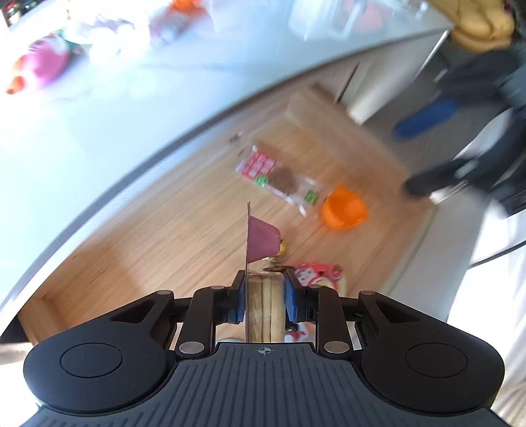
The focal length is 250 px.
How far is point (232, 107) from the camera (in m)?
0.134
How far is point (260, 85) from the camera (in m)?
0.143
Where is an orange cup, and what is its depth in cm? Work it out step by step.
Position in the image: (344, 209)
Endpoints: (327, 196), (357, 224)
Apparent span = sqrt((357 - 327)**2 + (224 - 196)**2) = 41 px
True span ~ 4.4 cm
Depth = focal length * true span / apparent span = 250 * 4.4 / 41 = 26.8 cm
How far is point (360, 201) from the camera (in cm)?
25.9
